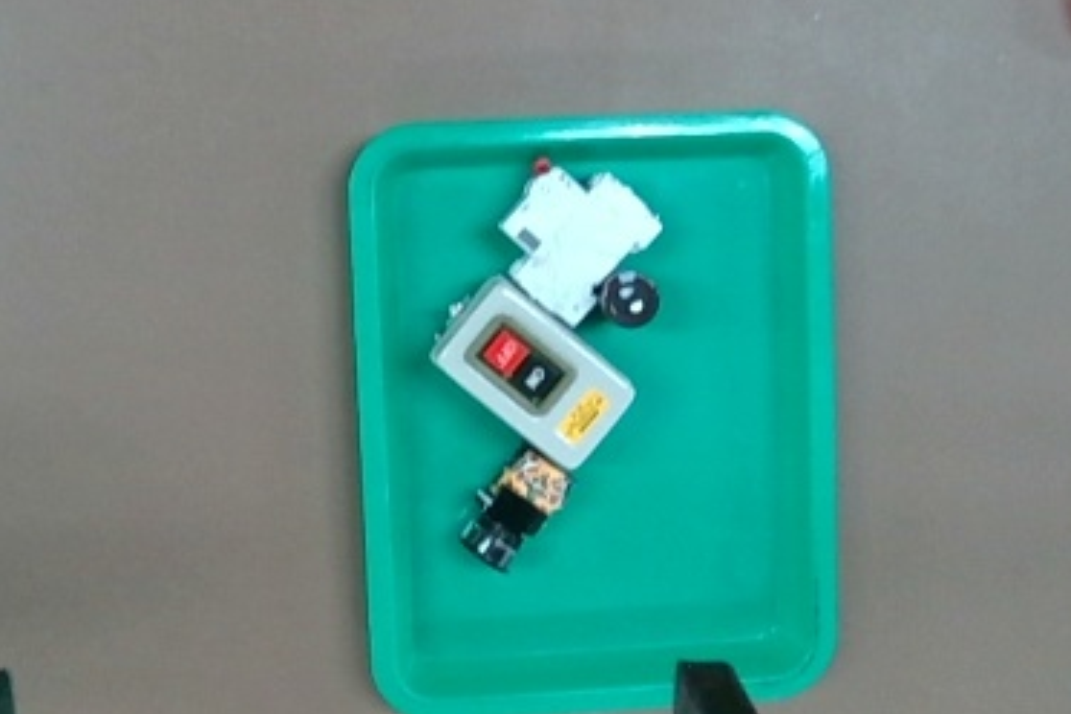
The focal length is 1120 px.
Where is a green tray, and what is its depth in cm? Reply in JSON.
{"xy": [689, 548], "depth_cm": 64.6}
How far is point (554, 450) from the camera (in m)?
0.587
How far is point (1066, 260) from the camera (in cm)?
64.9
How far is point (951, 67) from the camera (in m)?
0.639
